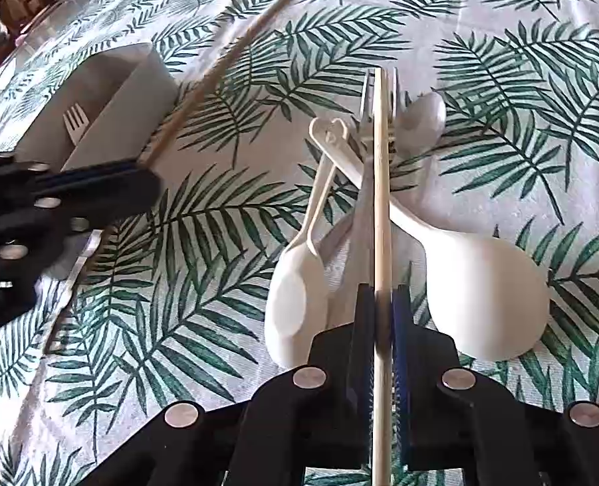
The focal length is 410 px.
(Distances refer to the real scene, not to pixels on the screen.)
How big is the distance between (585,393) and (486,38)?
0.862 ft

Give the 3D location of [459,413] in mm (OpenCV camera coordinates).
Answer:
(30, 35, 72)

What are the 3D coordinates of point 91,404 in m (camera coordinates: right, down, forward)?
(-0.130, 0.099, 0.213)

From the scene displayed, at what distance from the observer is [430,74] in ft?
0.853

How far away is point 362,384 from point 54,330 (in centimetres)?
25.6

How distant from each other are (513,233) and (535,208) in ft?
0.065

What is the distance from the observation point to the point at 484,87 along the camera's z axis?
0.786ft

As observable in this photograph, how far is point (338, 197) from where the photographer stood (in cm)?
23.1

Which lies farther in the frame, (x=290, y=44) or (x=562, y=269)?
(x=290, y=44)

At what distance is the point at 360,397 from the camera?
3.11 inches

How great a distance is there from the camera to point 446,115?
9.34 inches

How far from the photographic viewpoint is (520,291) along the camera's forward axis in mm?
153

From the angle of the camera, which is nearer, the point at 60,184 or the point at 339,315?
the point at 60,184

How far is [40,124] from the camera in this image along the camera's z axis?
1.064 feet

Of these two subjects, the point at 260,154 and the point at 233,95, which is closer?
the point at 260,154

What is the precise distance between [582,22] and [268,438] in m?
0.369

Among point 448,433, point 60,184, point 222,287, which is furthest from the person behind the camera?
point 222,287

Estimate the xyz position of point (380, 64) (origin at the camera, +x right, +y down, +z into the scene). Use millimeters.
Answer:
(58, -134, 281)

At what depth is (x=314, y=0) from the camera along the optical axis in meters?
0.367

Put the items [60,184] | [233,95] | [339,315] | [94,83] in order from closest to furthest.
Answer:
[60,184] → [339,315] → [233,95] → [94,83]

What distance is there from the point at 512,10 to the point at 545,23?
35mm

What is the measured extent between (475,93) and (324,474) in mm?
241

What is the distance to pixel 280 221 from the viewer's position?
0.771ft
